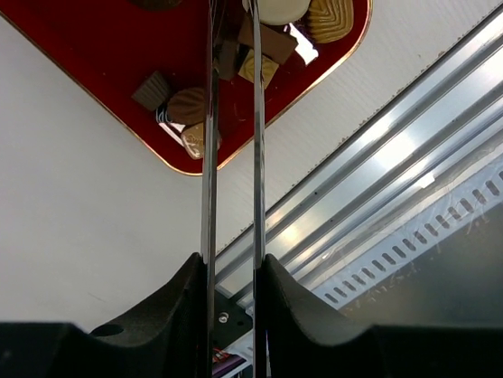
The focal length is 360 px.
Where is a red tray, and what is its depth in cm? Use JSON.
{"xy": [109, 44], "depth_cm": 23.2}
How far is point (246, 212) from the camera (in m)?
0.300
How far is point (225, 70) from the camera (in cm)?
22.1
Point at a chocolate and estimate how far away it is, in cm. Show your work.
Pixel: (153, 92)
Edge pixels: (142, 104), (165, 80)
Size in the image = √((165 - 142)² + (104 - 80)²) = 33 px
Actual size ≈ 2.2 cm
Depth = focal length · actual size / size in the image = 360 · 2.2 / 33 = 24.0 cm
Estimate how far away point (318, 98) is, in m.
0.248
